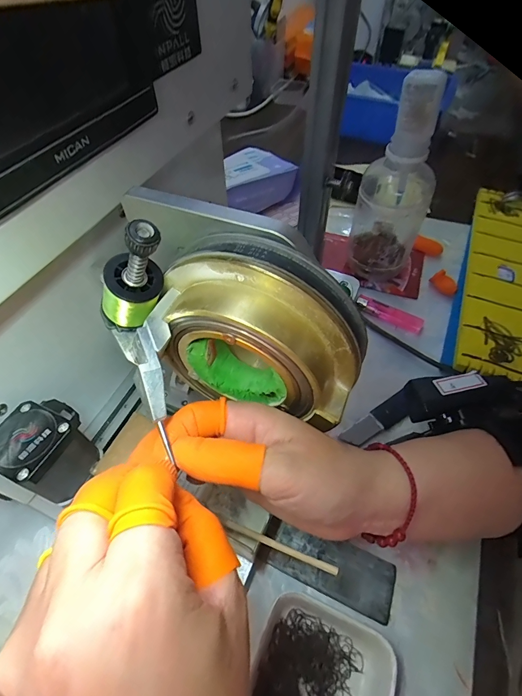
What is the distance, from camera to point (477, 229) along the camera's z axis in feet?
1.478

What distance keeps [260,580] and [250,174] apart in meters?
0.485

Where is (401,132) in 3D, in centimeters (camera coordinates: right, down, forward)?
(12.8, -19.7, 32.3)

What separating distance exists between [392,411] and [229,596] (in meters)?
0.245

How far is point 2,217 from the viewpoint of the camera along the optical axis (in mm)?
147

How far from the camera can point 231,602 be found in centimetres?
11.9

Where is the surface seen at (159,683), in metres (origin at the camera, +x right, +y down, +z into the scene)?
(-0.025, 0.084, 0.089)

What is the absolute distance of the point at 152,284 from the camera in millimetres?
176

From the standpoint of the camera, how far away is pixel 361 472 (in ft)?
0.566

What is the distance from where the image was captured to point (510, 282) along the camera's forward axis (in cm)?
39.5

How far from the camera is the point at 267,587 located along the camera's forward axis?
0.259m

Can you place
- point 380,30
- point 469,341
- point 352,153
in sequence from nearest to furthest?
1. point 469,341
2. point 352,153
3. point 380,30

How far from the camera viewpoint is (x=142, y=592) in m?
0.093

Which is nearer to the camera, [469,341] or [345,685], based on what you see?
[345,685]

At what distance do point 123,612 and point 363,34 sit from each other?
100.2 cm

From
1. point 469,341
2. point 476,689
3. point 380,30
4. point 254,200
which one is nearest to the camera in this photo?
point 476,689

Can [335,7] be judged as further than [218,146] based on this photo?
No

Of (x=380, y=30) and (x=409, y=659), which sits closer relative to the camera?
(x=409, y=659)

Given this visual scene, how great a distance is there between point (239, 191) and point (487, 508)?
17.08 inches

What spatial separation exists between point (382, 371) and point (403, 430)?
71 mm

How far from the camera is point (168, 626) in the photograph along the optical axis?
0.093 m

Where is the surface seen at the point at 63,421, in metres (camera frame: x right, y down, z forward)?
(-0.121, 0.045, 0.219)

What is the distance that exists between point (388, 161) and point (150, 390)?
330 millimetres
